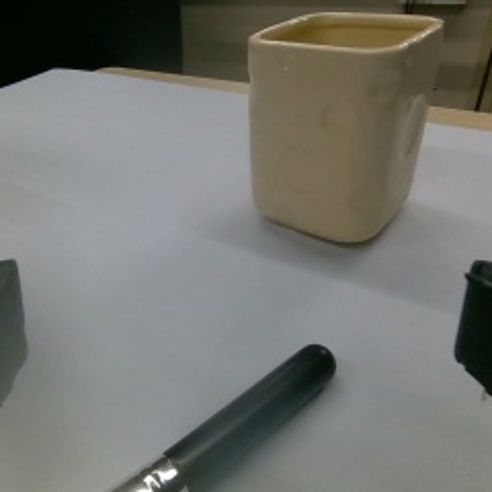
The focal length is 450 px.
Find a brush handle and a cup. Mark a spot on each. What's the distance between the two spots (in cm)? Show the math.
Brush handle: pixel (247, 417), depth ≈ 16.1 cm
Cup: pixel (343, 124), depth ≈ 21.1 cm
Gap across the image ≈ 13.0 cm
Depth gap = 21.1 - 16.1 = 5.0 cm
Total distance = √(gap across the image² + depth gap²) = √(13.0² + 5.0²) = 13.9 cm
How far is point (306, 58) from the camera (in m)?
0.21
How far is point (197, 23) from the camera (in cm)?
164.8
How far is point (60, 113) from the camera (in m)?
0.50
